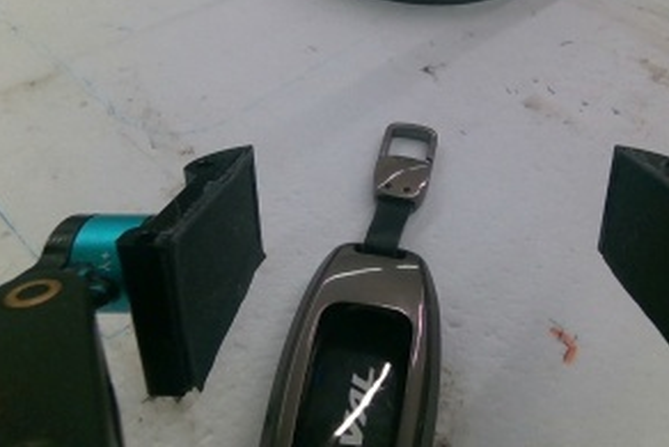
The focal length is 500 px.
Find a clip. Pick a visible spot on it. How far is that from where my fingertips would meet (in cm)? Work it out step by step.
Where the fingertips would meet: at (429, 205), depth ≈ 11.4 cm
Clip: at (402, 173), depth ≈ 18.4 cm
Ahead = object depth − fingertip depth = 18.4 − 11.4 = 7.0 cm
Right of the fingertips ≈ -0.4 cm
Down from the fingertips ≈ -0.7 cm
Distance = √(ahead² + right² + down²) = √(7.0² + (-0.4)² + (-0.7)²) = 7.0 cm
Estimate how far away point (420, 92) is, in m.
0.230
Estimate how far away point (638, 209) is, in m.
0.093
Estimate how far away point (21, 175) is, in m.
0.184
